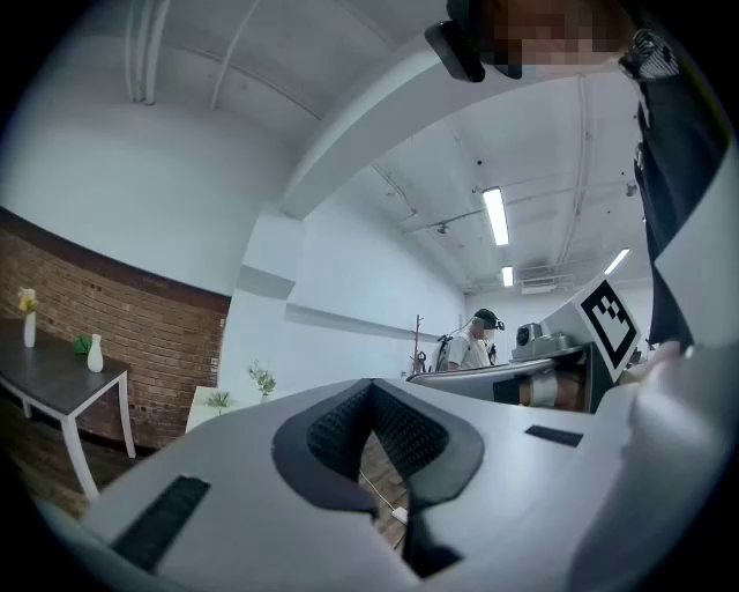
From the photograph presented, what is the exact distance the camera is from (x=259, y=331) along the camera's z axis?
45.18 inches

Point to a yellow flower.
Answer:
(24, 305)

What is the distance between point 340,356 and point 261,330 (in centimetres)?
95.5

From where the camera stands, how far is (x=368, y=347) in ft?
7.225

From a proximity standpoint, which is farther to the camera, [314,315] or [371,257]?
[371,257]

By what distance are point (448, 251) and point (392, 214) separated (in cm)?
153.2

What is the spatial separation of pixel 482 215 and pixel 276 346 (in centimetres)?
333.5

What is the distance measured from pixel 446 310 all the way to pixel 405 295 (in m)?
1.800

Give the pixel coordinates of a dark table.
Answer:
[58, 380]

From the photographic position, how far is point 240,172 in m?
1.104

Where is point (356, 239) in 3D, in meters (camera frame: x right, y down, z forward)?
(-0.156, -0.659, 2.032)

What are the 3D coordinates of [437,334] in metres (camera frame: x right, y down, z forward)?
(1.411, 0.836, 3.426)

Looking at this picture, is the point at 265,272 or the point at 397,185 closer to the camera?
the point at 265,272

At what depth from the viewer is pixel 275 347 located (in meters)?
1.219

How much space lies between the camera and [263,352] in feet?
3.775

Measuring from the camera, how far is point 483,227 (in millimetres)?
2707

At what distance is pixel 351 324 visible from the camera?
203.9 centimetres

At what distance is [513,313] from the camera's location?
4.080 metres

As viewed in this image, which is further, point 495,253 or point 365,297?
point 495,253
